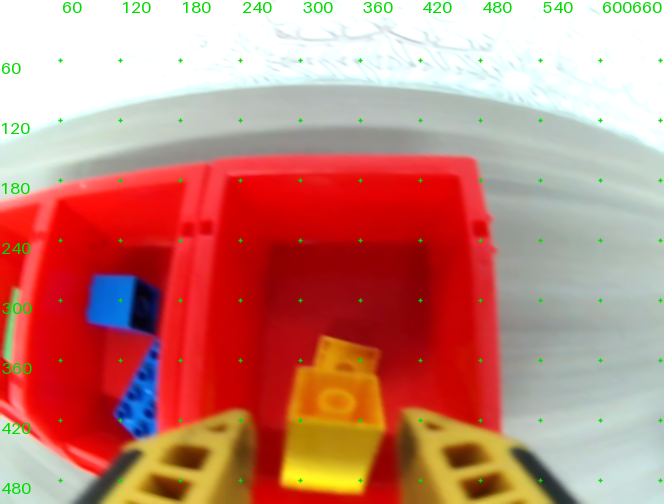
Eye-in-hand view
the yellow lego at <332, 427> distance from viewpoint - 3.6 inches.
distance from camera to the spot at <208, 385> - 4.7 inches.
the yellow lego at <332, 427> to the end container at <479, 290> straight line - 2.8 inches.
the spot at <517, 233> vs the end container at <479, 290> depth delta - 3.4 inches.
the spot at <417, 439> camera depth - 2.8 inches.
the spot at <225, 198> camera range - 5.6 inches.
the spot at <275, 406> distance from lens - 7.1 inches.
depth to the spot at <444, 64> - 9.8 inches.
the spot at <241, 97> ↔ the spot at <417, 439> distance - 11.0 inches.
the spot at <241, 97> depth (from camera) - 10.5 inches.
